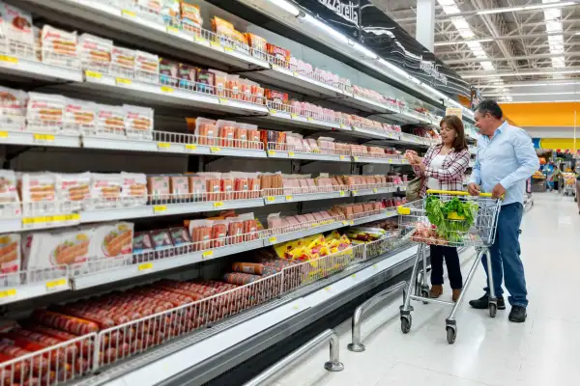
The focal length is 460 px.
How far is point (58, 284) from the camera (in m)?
1.847
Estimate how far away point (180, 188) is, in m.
2.592
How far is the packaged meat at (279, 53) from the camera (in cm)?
335.7
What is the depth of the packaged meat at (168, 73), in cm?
250.0
